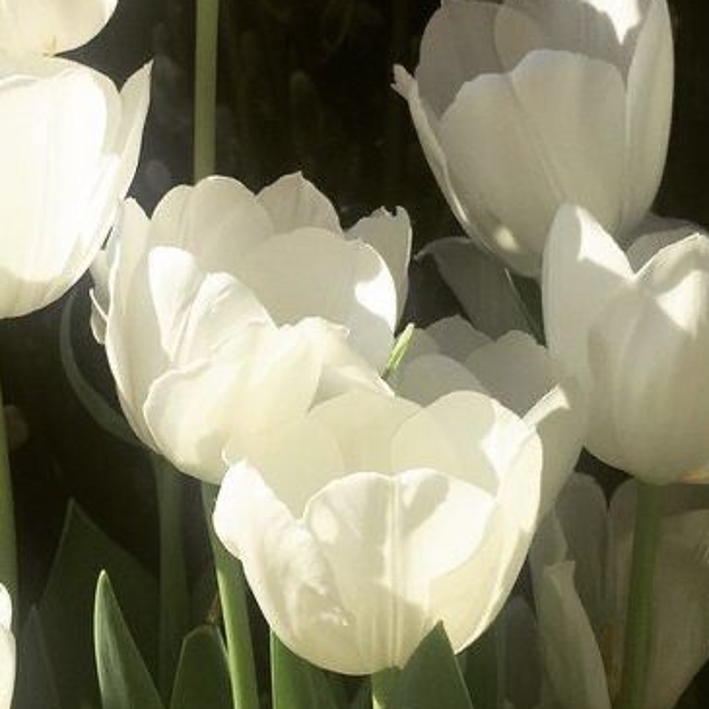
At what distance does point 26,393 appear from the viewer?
0.83 metres

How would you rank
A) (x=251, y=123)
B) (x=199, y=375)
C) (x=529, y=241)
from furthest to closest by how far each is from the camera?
(x=251, y=123) → (x=529, y=241) → (x=199, y=375)

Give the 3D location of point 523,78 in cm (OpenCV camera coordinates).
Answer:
(5, -9, 56)

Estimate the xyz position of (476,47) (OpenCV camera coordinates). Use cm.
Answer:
(4, -11, 63)

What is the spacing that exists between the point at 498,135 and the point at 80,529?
0.24 m

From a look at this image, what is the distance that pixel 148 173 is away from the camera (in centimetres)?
82

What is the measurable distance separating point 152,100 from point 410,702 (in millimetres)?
420

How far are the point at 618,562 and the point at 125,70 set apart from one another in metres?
0.36

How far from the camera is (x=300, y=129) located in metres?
0.81

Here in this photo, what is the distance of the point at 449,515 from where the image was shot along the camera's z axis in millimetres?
429

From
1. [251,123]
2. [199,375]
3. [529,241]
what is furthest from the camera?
[251,123]

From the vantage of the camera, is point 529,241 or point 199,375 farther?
point 529,241

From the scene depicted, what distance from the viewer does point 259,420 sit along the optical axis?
1.49 ft

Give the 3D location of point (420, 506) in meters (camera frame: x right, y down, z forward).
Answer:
(0.02, 0.04, 0.43)

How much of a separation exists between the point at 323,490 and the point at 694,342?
121 millimetres

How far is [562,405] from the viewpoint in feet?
1.55

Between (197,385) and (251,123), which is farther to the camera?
(251,123)

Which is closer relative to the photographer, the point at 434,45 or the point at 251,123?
the point at 434,45

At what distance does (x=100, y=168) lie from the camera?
0.49m

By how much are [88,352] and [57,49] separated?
11.9 inches

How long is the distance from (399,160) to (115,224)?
323 millimetres

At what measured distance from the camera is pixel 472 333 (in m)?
0.57

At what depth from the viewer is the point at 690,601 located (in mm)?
604
